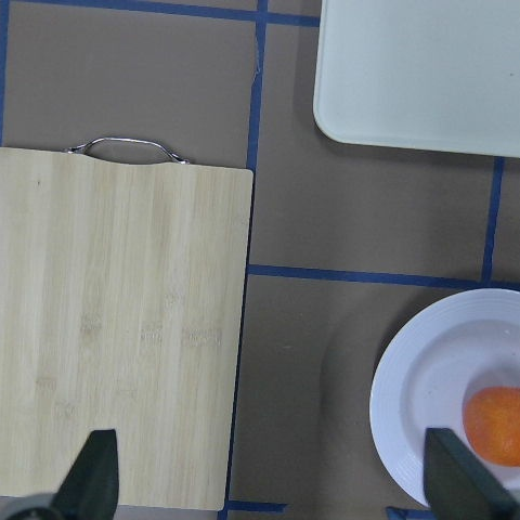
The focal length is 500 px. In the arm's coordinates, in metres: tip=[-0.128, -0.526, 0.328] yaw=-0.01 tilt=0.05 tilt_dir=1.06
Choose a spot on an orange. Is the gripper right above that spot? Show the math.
Orange: at (511, 428)
Spot straight below the gripper: (232, 301)
Gap right in the picture ~ 0.240 m
Gap up in the picture ~ -0.108 m
Picture right, in the arm's axes = (cos(yaw), sin(yaw)) = (cos(-0.01), sin(-0.01)) = (1.000, -0.010)
Picture up, in the arm's axes = (-sin(yaw), cos(yaw)) = (0.010, 1.000)
Move = gap right * picture right + gap up * picture up = 0.240 * (1.000, -0.010) + (-0.108) * (0.010, 1.000) = (0.239, -0.110) m
Target = tip + move = (-0.128, -0.526) + (0.239, -0.110) = (0.111, -0.636) m
Distance to move = sqrt(0.239**2 + (-0.110)**2) = 0.263 m
Lined up (within 0.02 m)? 0.263 >= 0.02, so no
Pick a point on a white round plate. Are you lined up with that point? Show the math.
White round plate: at (480, 338)
Spot straight below the gripper: (232, 301)
Gap right in the picture ~ 0.239 m
Gap up in the picture ~ -0.040 m
Picture right, in the arm's axes = (cos(yaw), sin(yaw)) = (cos(-0.01), sin(-0.01)) = (1.000, -0.010)
Picture up, in the arm's axes = (-sin(yaw), cos(yaw)) = (0.010, 1.000)
Move = gap right * picture right + gap up * picture up = 0.239 * (1.000, -0.010) + (-0.040) * (0.010, 1.000) = (0.239, -0.042) m
Target = tip + move = (-0.128, -0.526) + (0.239, -0.042) = (0.111, -0.568) m
Distance to move = sqrt(0.239**2 + (-0.042)**2) = 0.243 m
Lined up (within 0.02 m)? 0.243 >= 0.02, so no
